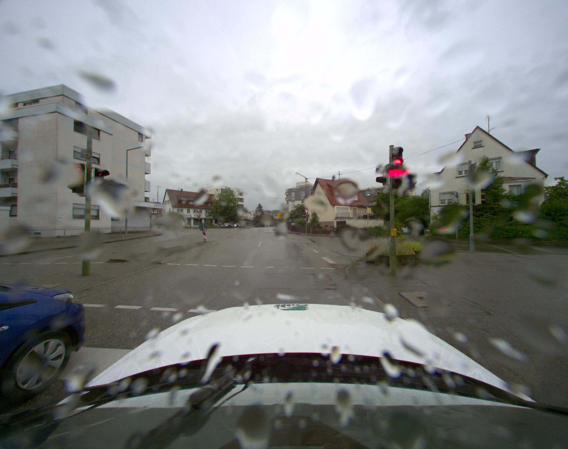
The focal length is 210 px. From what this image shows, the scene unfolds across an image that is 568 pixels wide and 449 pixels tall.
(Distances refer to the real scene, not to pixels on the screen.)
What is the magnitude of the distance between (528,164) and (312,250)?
22.3 metres

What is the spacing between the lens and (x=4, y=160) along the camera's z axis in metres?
22.0

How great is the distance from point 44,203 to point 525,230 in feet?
140

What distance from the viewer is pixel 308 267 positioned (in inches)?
295

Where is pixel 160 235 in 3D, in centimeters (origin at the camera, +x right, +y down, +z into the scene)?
(-1438, 133, 2405)

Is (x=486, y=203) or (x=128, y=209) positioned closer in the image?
(x=486, y=203)

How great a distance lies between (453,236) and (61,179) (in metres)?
38.0

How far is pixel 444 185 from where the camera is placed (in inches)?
909

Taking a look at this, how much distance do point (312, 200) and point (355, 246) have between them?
24.9m

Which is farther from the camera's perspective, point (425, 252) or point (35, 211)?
point (35, 211)

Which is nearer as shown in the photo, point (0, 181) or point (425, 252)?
point (425, 252)

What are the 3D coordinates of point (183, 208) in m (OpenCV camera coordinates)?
(-35.29, -4.94, 71.75)

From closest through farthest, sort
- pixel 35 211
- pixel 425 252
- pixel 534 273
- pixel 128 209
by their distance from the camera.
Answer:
1. pixel 534 273
2. pixel 425 252
3. pixel 35 211
4. pixel 128 209

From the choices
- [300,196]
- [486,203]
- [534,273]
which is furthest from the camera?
[300,196]

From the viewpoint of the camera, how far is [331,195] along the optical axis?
3408 cm

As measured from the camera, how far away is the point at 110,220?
25.0m

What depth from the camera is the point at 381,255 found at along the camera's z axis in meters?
7.14

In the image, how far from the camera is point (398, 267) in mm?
6614

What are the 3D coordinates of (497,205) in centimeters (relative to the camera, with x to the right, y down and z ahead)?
(1775, -147, 1802)

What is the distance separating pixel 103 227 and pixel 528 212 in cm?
4111

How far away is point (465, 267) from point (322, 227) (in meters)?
26.2

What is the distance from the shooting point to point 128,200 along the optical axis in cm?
2757

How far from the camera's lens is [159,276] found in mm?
6094
